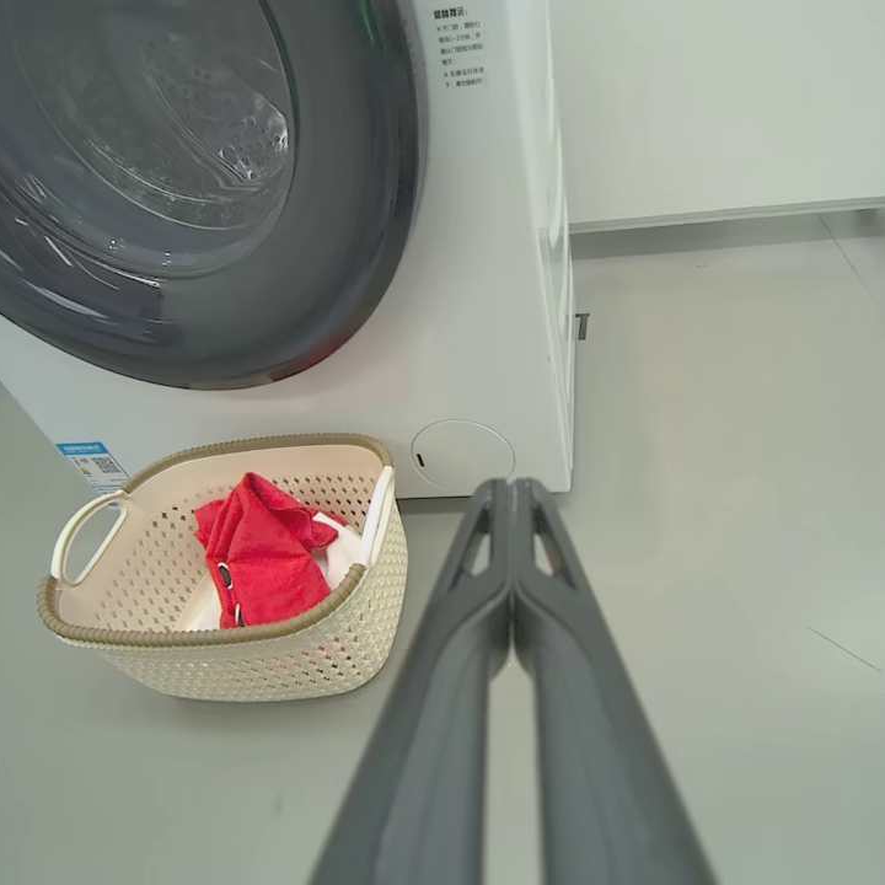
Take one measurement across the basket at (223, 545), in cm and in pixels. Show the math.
Real size ≈ 25.0 cm
Endpoints: (223, 444), (223, 700)
Size in the image = 700 − 444 = 256 px
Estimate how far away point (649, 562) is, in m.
0.606
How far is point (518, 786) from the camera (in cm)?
45.6
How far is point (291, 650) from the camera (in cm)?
47.3
